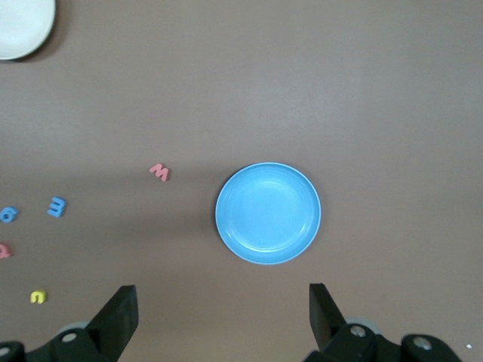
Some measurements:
> What is the depth value of the blue plate near column 269, row 210? Answer in metres.
That's 0.565 m.
> With the gripper opened to 0.1 m, will the blue plate near column 269, row 210 fit between the fingers? Reply YES or NO.
NO
